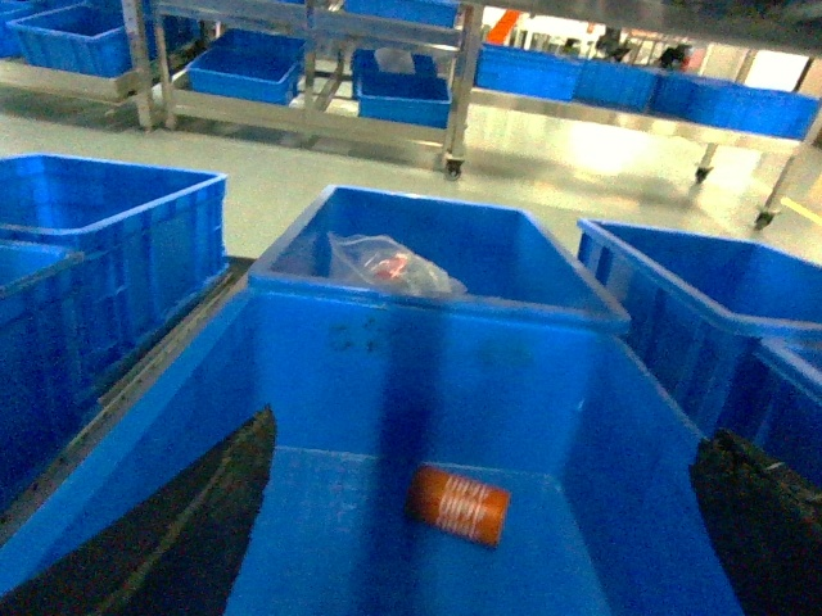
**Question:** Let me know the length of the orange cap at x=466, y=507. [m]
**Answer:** about 0.078 m

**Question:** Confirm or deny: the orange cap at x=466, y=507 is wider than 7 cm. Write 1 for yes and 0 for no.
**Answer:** 0

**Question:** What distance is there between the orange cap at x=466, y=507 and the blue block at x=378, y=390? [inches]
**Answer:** about 4.9 in

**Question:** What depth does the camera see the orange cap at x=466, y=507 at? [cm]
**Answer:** about 40.5 cm

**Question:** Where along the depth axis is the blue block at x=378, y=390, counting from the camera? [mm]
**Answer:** about 456 mm

